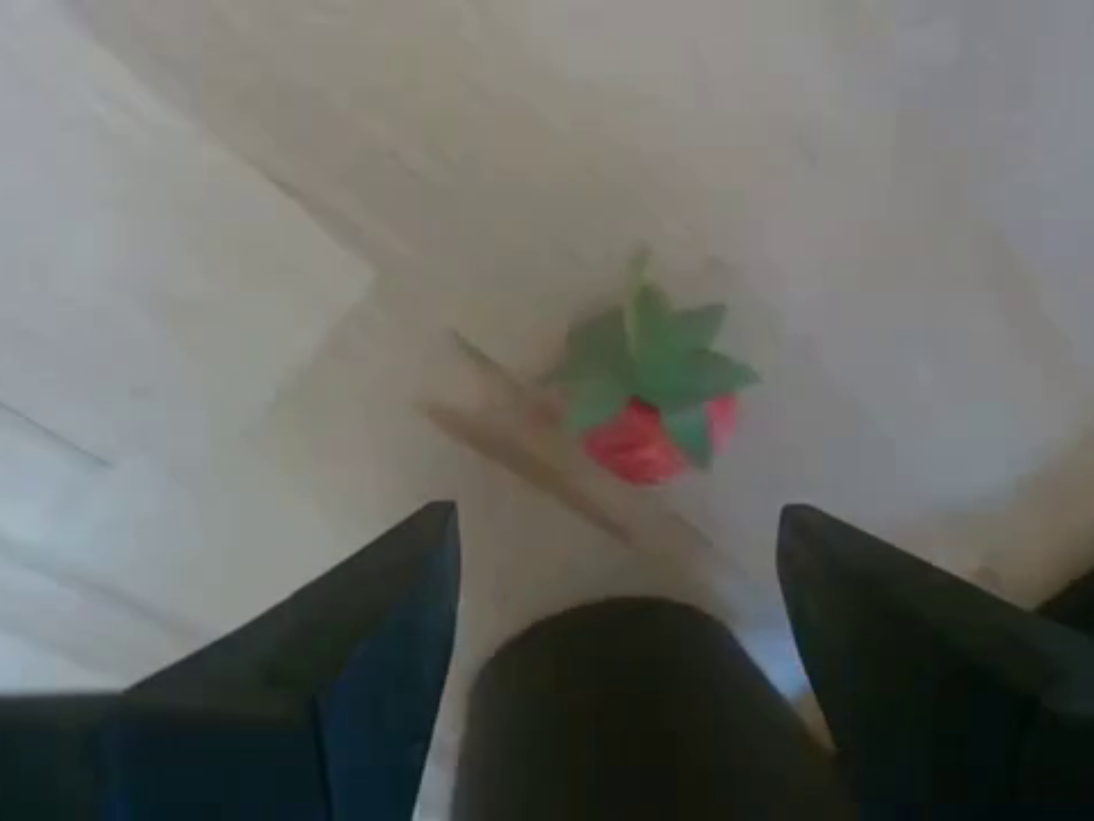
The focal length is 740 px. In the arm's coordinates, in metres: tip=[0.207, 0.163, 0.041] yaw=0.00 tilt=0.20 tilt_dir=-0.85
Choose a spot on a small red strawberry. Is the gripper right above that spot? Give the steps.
Small red strawberry: at (646, 377)
Where the gripper would land: (594, 405)
Error right in the image ~ 0.010 m
Error up in the image ~ 0.005 m
Image right, in the arm's axes = (cos(yaw), sin(yaw)) = (cos(0.00), sin(0.00)) = (1.000, 0.000)
Image up, in the arm's axes = (-sin(yaw), cos(yaw)) = (0.000, 1.000)
Move = error right * image right + error up * image up = 0.010 * (1.000, 0.000) + 0.005 * (0.000, 1.000) = (0.010, 0.005) m
New position = tip + move = (0.207, 0.163) + (0.010, 0.005) = (0.217, 0.168) m
Distance to move = sqrt(0.010**2 + 0.005**2) = 0.011 m
Lined up (within 0.02 m)? 0.011 < 0.02, so yes
